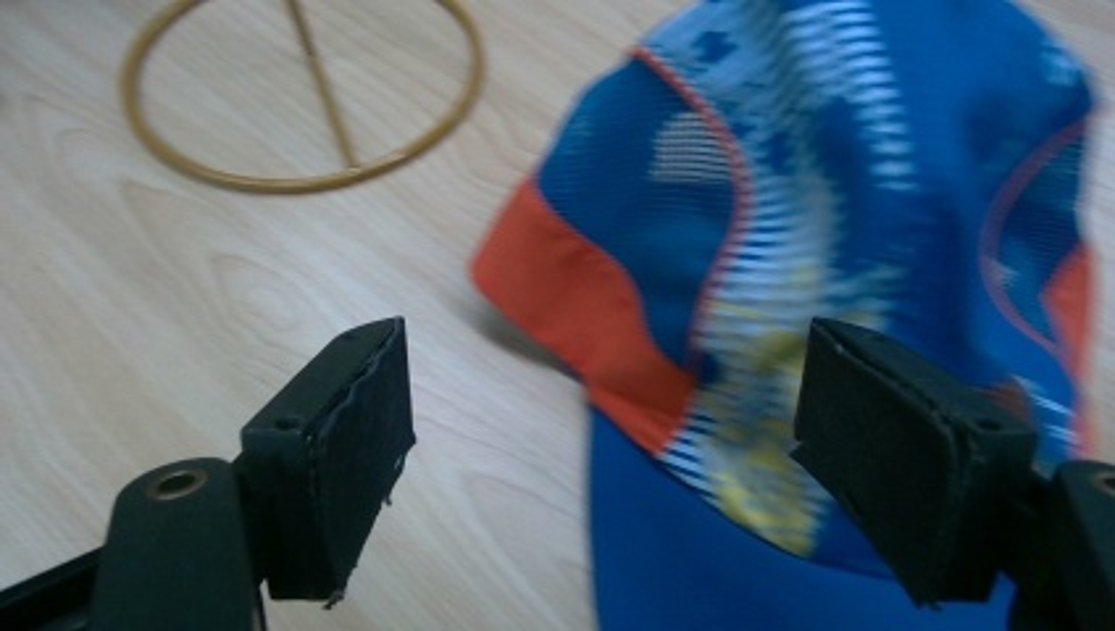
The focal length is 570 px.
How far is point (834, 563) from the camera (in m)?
0.14
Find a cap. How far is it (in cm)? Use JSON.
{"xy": [813, 161], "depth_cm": 13.0}
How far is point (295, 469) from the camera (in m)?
0.06
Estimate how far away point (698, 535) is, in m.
0.15
